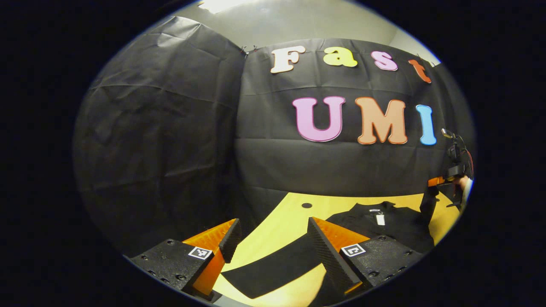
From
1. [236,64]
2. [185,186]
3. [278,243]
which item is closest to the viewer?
[278,243]

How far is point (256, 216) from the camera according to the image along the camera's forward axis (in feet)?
3.034

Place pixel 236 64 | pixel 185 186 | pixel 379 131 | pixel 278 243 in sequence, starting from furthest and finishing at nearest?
pixel 236 64
pixel 379 131
pixel 185 186
pixel 278 243

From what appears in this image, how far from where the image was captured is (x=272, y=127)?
2.763ft

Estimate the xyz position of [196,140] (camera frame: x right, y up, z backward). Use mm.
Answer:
(-360, 78, -566)

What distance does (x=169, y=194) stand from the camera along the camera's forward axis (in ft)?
1.289

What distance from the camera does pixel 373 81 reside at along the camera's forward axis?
55.2 cm

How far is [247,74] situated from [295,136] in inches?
28.84

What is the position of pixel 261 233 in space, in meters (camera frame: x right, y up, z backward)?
(-0.039, -0.311, -0.395)

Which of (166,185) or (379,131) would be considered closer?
(166,185)

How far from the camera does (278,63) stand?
0.816 m

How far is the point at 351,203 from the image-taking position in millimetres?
552

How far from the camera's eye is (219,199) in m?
0.687

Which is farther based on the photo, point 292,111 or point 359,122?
point 292,111

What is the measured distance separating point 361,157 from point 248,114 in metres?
0.797

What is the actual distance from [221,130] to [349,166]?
78.0 cm

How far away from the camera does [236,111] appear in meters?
0.900

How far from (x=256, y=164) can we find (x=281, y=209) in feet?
1.304

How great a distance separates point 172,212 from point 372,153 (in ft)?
3.379

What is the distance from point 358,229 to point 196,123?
83.0 centimetres

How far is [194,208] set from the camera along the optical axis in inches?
19.63

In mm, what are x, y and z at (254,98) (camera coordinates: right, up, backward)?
(-137, 468, -897)
